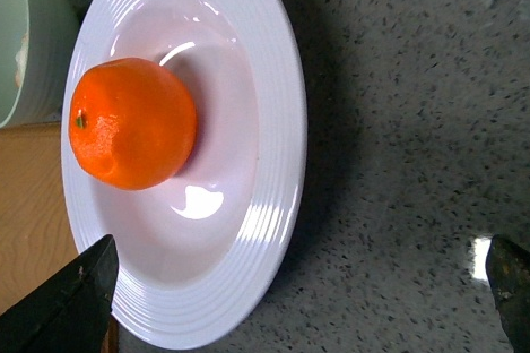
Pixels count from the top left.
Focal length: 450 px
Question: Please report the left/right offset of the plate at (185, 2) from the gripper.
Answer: Roughly 47 millimeters left for the plate at (185, 2).

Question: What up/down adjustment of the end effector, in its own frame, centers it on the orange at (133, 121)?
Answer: Shift 33 millimeters down.

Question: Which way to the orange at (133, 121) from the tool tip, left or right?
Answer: Left, that's it.

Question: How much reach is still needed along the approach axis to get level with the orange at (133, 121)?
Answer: 128 millimeters in the pointing direction.

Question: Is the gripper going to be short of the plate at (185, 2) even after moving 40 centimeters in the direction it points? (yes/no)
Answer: No.

